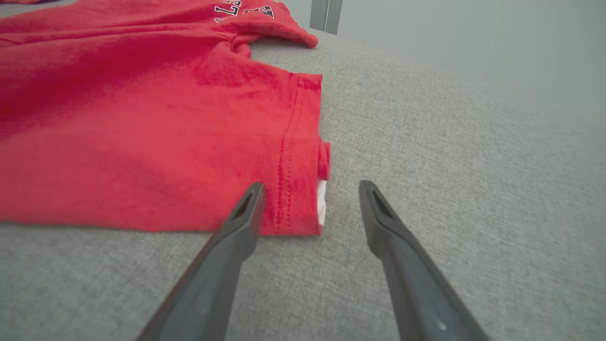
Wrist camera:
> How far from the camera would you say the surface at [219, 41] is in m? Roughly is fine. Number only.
0.18
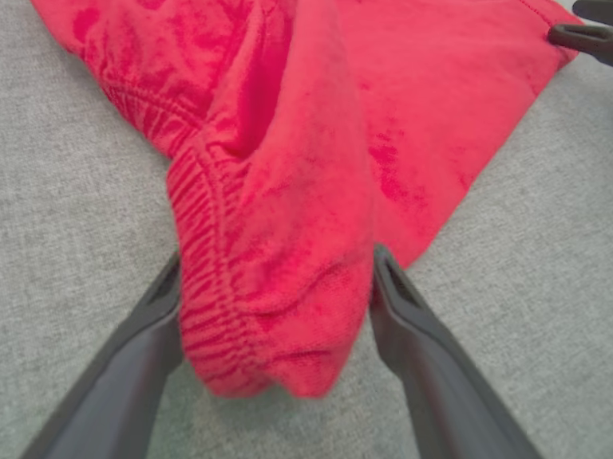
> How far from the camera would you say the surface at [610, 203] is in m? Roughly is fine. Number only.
0.18
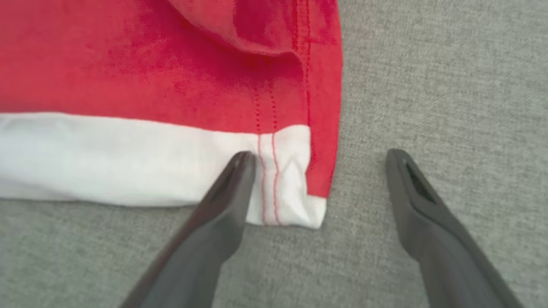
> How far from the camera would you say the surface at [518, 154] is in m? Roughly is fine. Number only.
0.09
